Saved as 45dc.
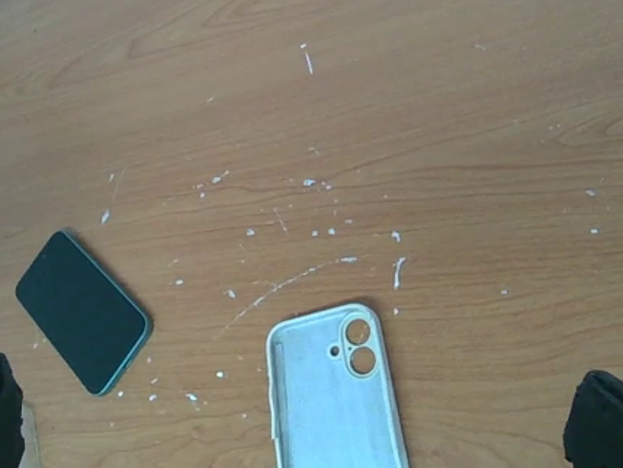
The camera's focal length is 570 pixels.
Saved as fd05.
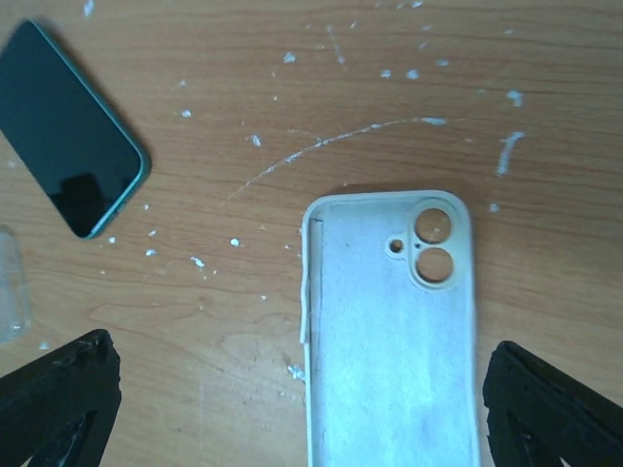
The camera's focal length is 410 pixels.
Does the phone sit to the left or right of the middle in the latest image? left
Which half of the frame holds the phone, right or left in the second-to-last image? left
